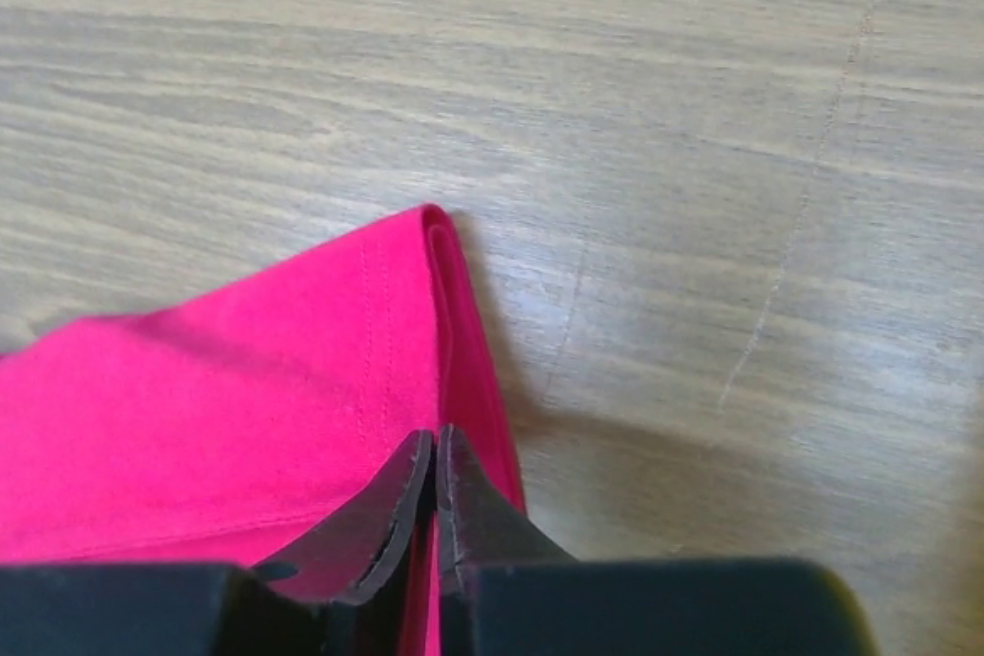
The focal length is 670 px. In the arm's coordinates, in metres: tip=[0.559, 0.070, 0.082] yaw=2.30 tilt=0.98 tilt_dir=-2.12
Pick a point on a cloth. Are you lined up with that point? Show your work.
Cloth: pixel (198, 429)
Spot straight below the gripper: (502, 427)
Offset right in the image ≈ -0.103 m
Offset up in the image ≈ -0.002 m
Image right, in the arm's axes = (cos(yaw), sin(yaw)) = (cos(2.30), sin(2.30)) = (-0.666, 0.746)
Image up, in the arm's axes = (-sin(yaw), cos(yaw)) = (-0.746, -0.666)
Move = offset right × image right + offset up × image up = -0.103 × (-0.666, 0.746) + (-0.002) × (-0.746, -0.666) = (0.070, -0.076) m
New position = tip + move = (0.559, 0.070) + (0.070, -0.076) = (0.629, -0.006) m
Distance to move = √(0.070² + (-0.076)²) = 0.103 m
Lined up (within 0.02 m)? 0.103 ≥ 0.02, so no
